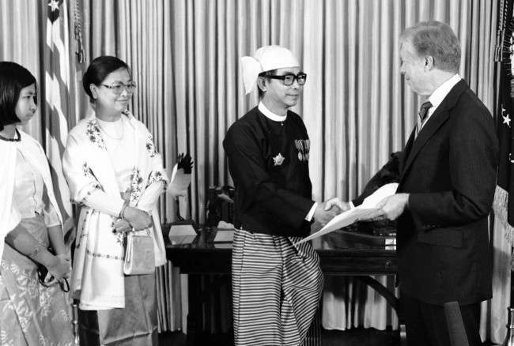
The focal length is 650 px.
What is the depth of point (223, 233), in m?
3.465
